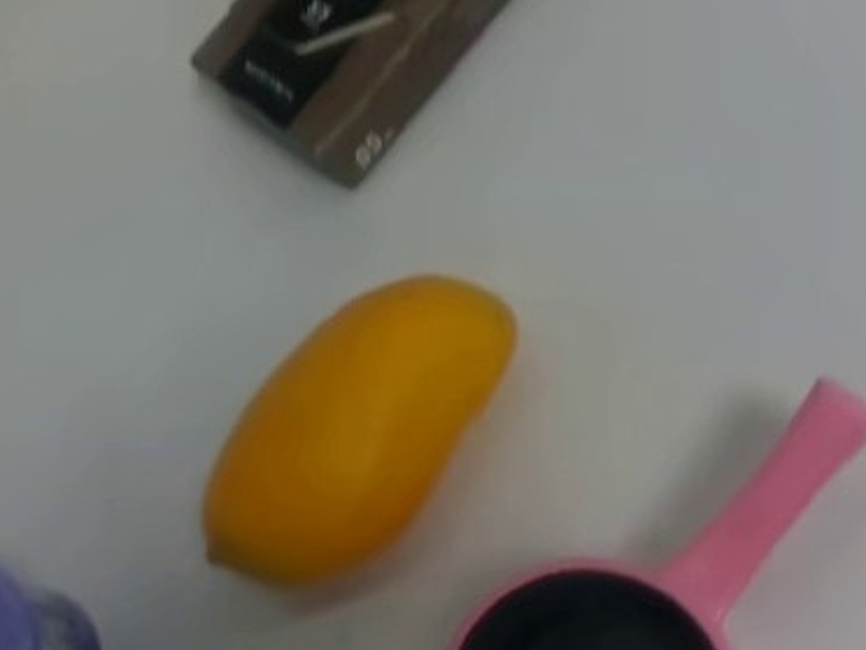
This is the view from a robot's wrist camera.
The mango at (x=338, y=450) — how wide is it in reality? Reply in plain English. Best guess: 0.061 metres.
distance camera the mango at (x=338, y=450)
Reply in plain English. It's roughly 0.417 metres from the lens.
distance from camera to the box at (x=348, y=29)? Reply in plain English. I'd say 0.474 metres.
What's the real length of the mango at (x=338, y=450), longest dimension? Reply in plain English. 0.109 metres or so.
